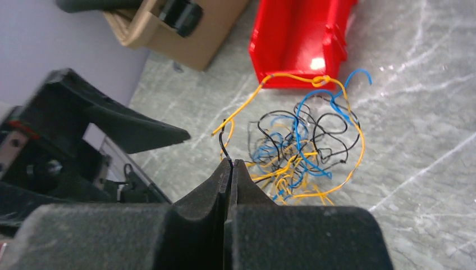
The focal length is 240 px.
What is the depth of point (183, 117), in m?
0.535
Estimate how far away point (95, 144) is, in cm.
71.1
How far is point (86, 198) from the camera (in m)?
0.207
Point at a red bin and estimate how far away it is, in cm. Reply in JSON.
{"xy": [298, 44], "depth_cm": 40.1}
